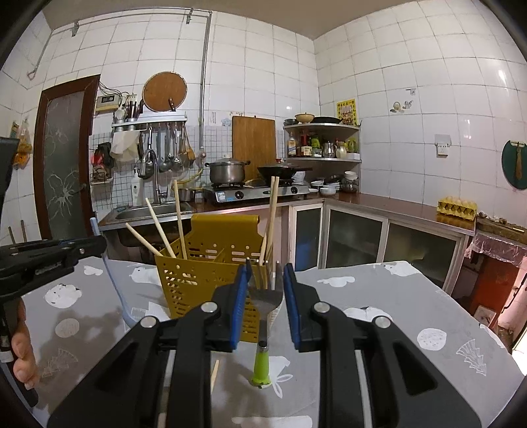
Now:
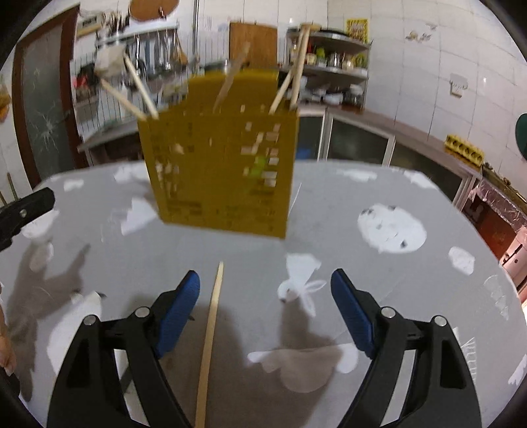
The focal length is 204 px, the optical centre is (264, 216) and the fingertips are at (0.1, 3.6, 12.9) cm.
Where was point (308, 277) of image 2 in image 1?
[280, 372]
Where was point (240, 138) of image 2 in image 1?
[229, 278]
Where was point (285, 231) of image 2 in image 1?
[267, 338]
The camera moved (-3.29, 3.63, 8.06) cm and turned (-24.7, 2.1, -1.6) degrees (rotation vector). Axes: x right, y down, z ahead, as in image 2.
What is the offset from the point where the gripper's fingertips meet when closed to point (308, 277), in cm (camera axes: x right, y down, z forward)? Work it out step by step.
In image 1: (280, 372)
Lens distortion: large, but it has little effect on this depth
Corrected for the turn = (280, 372) rotated by (24.7, -2.1, 1.6) degrees = (268, 262)
Parallax in x = 268 - 308 = -40 px
Pixels from centre = 268 - 264 = 4 px
Depth = (focal length · move right - pixels from centre · move ahead) / parallax = (204 · (-3.29) - 4 · 8.06) / (-40) = (-671.16 - 32.24) / (-40) = -703.4 / (-40) = 17.6 cm
Right of the camera ≈ 4.0 cm
Down from the camera ≈ 5.6 cm
Offset = (right, down, depth) - fingertips = (4.0, 5.6, 17.6) - (0.1, 3.6, 12.9) = (3.9, 2.0, 4.7) cm
Between the fingers? no
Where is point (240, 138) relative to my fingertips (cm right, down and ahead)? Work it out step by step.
In image 1: (229, 278)
Lens distortion: too large to triangulate
Estimated depth ≈ 15.7 cm
Right of the camera ≈ -1.9 cm
Down from the camera ≈ -6.4 cm
Offset = (right, down, depth) - fingertips = (-1.9, -6.4, 15.7) - (0.1, 3.6, 12.9) = (-2.0, -10.0, 2.8) cm
Between the fingers? no
